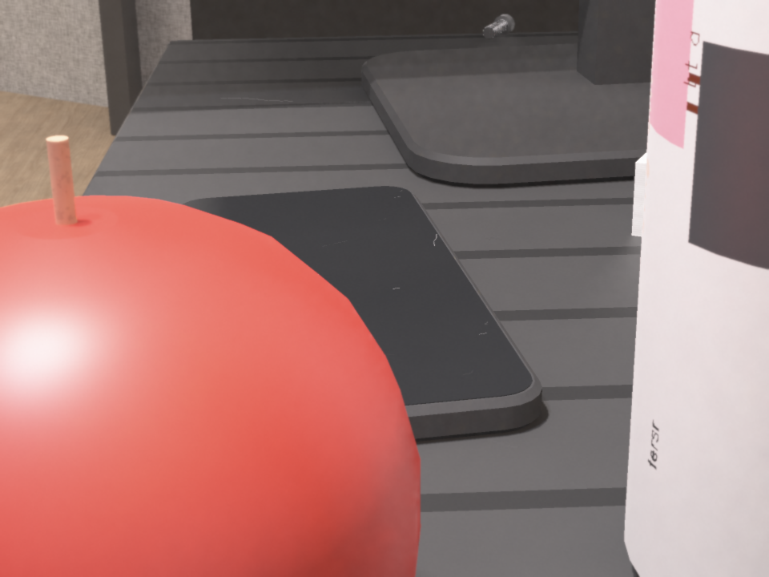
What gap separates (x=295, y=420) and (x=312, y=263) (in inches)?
7.73

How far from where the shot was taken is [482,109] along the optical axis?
0.477 meters

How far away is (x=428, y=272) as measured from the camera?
0.333m

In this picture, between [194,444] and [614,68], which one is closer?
[194,444]

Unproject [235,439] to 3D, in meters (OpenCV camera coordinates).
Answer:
(-0.015, 0.016, 0.139)

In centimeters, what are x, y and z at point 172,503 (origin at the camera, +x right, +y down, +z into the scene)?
(-2.1, 2.2, 13.5)

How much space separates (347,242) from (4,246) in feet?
0.671

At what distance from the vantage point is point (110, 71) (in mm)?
3511

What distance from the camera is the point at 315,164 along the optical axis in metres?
0.451

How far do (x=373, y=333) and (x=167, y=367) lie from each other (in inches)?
6.29

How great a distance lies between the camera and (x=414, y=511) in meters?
0.162

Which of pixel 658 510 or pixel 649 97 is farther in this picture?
pixel 649 97

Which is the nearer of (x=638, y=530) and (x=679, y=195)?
(x=679, y=195)

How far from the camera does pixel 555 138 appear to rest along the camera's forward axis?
440 mm

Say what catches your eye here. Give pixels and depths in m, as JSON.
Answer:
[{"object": "bolt", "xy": [499, 26], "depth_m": 0.640}]

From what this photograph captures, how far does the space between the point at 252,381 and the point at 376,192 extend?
253mm

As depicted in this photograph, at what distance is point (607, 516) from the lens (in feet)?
0.790

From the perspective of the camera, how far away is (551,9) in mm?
858
